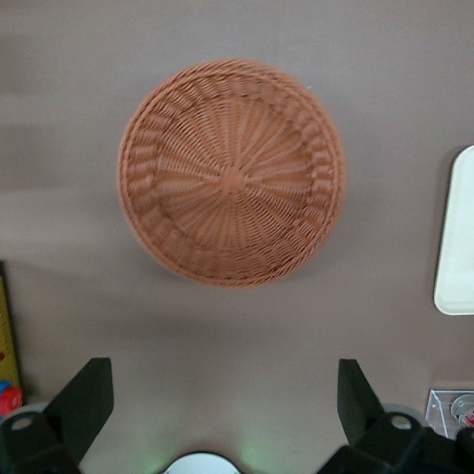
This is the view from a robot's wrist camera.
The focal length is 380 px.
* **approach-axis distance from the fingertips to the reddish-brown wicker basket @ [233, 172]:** 14.9in.
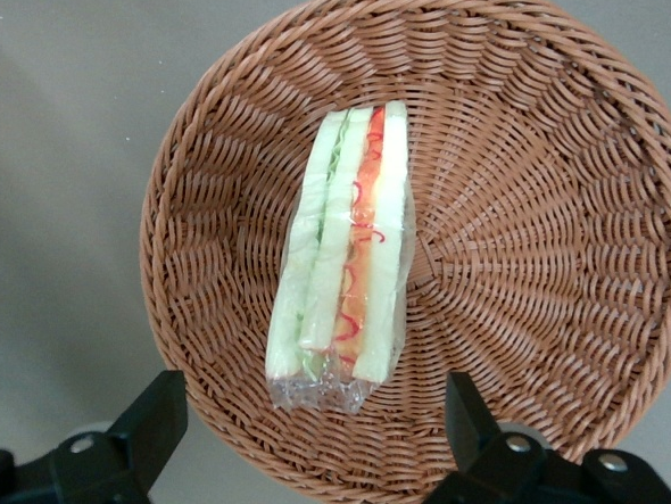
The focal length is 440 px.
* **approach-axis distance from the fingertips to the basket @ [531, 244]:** 3.9in.
